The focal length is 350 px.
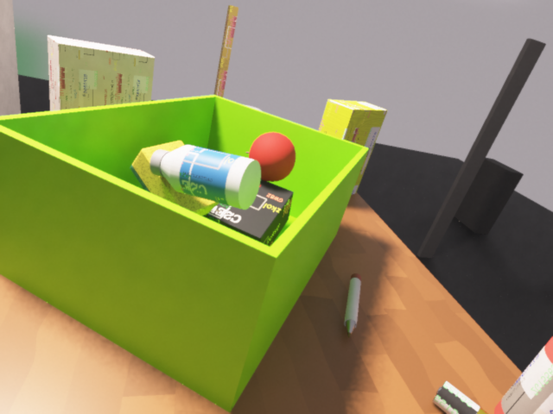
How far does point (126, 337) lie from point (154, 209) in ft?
0.48

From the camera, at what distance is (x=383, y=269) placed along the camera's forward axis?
0.59m

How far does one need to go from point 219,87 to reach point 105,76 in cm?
205.2

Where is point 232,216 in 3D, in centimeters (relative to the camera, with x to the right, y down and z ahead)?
(-6.1, 1.4, 48.6)

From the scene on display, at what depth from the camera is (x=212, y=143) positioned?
68.6 centimetres

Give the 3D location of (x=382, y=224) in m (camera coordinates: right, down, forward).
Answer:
(0.223, 0.037, 0.747)

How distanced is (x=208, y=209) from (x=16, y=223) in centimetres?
19.9

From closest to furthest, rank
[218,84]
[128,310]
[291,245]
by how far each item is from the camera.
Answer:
[291,245]
[128,310]
[218,84]

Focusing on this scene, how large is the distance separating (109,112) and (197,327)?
29.8cm

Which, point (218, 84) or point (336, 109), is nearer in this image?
point (336, 109)

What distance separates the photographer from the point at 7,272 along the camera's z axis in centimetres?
37.8

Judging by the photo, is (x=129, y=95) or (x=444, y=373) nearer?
(x=444, y=373)

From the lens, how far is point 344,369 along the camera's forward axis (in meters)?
0.39

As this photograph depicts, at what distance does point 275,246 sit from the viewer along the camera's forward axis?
0.821 ft

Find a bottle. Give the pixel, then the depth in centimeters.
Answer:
(209, 174), 35.8 centimeters

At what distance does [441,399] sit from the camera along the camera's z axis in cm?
36.1

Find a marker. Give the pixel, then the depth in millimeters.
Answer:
(352, 304), 464 millimeters

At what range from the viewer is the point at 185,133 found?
1.989ft

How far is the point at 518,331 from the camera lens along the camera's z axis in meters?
2.03
